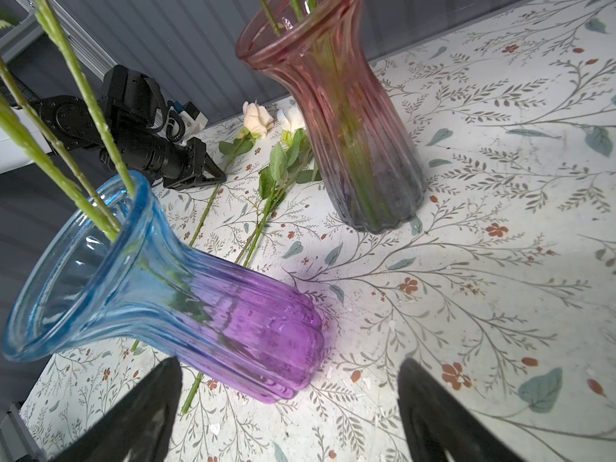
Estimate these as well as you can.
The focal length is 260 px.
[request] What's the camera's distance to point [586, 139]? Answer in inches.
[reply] 10 in
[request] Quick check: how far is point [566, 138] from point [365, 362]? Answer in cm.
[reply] 27 cm
